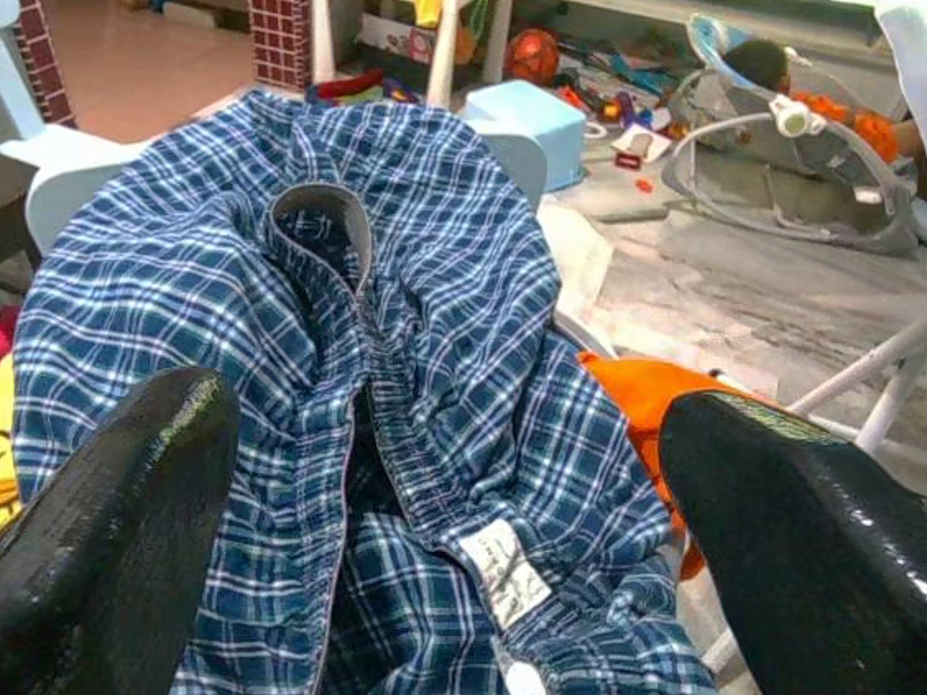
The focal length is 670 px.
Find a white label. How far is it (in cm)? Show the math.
Pixel: (516, 589)
Endpoints: (480, 531), (527, 612)
Apparent size = √((527 − 480)² + (612 − 531)²) = 94 px
Physical size ≈ 3.4 cm
Depth = focal length × physical size / apparent size = 670 × 3.4 / 94 = 24.2 cm
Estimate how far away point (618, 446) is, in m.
0.294
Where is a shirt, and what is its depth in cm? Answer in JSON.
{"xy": [444, 531], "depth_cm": 26.6}
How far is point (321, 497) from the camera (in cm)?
24.5
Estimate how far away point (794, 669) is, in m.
0.072
